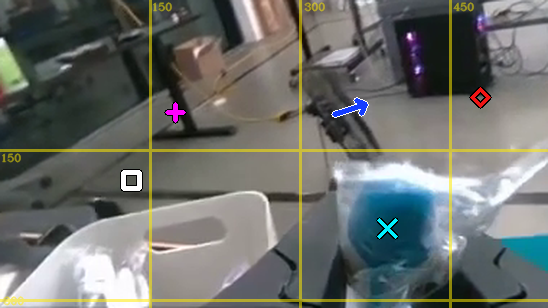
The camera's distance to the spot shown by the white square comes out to 296 cm.
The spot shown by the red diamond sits 246 cm from the camera.
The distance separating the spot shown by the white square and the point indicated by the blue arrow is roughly 150 cm.
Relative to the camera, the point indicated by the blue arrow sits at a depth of 293 cm.
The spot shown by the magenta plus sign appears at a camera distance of 396 cm.
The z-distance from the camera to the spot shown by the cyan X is 7 cm.
